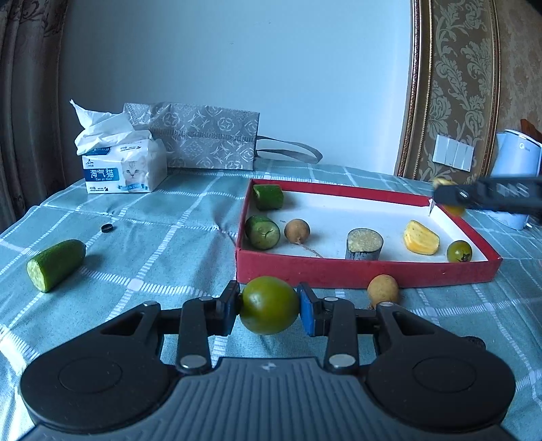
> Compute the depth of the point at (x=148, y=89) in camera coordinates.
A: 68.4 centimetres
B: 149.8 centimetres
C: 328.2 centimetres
A: 68.4 centimetres
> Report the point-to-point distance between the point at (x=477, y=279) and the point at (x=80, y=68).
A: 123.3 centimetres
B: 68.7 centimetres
A: 123.3 centimetres
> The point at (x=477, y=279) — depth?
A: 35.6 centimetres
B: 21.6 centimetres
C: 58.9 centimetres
B: 21.6 centimetres
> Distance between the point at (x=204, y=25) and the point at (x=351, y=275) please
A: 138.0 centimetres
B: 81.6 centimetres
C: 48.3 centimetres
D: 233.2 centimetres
B: 81.6 centimetres
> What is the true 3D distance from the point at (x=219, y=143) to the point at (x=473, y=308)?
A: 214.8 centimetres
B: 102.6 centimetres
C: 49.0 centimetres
C: 49.0 centimetres
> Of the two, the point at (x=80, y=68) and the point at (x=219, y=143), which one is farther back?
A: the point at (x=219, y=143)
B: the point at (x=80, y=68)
B: the point at (x=80, y=68)
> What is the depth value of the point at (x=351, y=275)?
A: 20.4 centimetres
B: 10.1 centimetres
A: 20.4 centimetres
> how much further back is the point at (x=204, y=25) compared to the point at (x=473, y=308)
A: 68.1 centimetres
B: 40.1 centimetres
B: 40.1 centimetres
